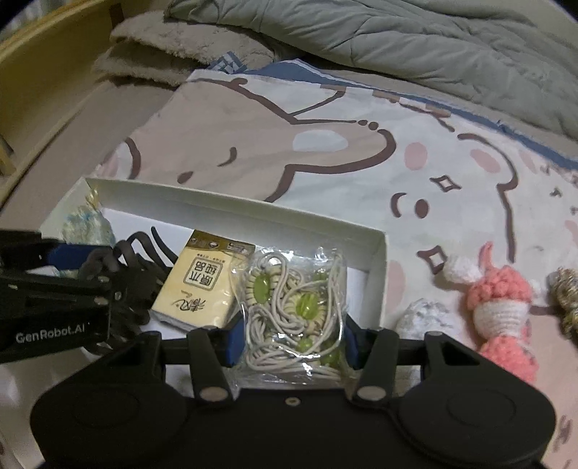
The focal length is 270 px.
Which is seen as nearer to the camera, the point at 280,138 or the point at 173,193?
the point at 173,193

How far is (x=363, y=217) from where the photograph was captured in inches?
9.28

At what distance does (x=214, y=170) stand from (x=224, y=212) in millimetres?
112

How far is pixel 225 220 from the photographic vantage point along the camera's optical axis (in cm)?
20.9

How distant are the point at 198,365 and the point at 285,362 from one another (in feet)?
0.202

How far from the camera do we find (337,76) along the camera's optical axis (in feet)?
1.429

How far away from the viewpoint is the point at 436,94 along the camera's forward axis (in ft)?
1.317

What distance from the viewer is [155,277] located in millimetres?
170

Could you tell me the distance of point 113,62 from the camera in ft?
1.434

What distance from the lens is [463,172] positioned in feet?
0.851

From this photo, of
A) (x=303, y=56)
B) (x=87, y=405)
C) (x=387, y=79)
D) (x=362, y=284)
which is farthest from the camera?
(x=303, y=56)

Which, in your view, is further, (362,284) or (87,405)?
(362,284)

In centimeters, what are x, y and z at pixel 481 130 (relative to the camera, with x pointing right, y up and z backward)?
(27.6, 17.8, -29.9)

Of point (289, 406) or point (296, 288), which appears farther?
point (296, 288)

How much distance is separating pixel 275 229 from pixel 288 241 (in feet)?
0.041

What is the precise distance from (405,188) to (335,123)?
13.3cm

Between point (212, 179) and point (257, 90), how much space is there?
0.177m

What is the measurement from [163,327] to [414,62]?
23.12 inches

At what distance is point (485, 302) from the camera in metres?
0.155

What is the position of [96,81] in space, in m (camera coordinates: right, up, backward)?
(-0.583, 0.501, -0.510)

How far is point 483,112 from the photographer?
0.368 meters

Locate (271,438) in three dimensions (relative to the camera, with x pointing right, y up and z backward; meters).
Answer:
(-0.005, -0.037, -0.043)

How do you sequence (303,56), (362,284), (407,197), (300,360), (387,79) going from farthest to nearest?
(303,56) > (387,79) > (407,197) > (362,284) > (300,360)
